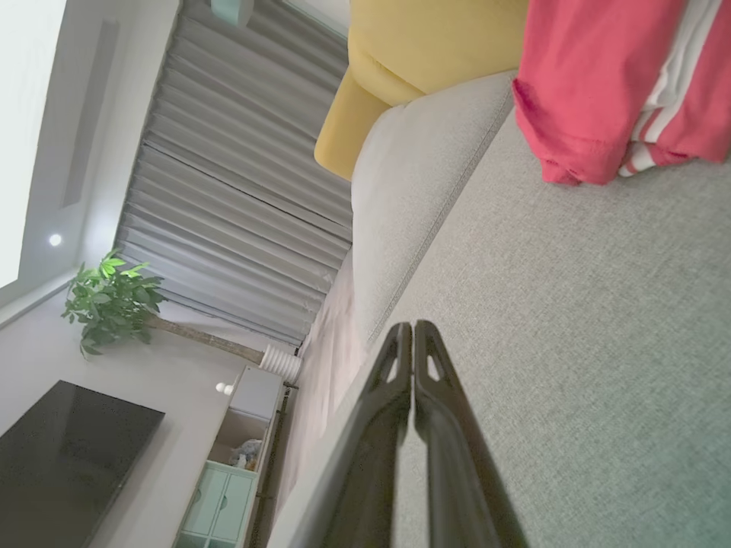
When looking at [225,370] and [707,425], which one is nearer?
[707,425]

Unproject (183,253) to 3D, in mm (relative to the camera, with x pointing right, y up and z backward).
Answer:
(-1775, 189, -3922)

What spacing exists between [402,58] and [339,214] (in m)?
2.72

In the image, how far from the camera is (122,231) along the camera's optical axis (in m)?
3.82

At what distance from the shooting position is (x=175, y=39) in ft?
10.85

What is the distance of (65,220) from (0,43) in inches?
61.94

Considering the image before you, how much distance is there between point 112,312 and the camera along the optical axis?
10.588ft

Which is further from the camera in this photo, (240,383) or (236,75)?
(236,75)

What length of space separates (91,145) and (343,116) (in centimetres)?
229.6

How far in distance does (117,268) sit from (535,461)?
383.3 centimetres

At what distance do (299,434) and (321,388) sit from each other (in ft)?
1.17

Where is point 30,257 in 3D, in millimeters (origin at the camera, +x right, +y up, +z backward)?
(-2727, 127, -3308)

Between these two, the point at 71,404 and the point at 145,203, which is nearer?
the point at 71,404

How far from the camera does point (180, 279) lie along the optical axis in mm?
4011

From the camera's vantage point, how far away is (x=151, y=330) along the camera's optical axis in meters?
3.52

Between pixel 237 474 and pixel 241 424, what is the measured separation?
0.53 metres

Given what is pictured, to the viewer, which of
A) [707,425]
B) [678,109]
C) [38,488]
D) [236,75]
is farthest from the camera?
[236,75]

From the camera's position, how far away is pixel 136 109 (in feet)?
11.27

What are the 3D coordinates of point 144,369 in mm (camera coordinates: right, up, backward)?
(-1757, -769, -3132)

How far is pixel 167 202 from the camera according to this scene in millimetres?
3743

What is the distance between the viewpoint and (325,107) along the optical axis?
137.92 inches

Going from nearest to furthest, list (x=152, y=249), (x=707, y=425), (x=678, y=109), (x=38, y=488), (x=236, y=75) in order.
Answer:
(x=707, y=425), (x=678, y=109), (x=38, y=488), (x=236, y=75), (x=152, y=249)

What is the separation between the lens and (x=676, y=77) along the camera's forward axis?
147mm
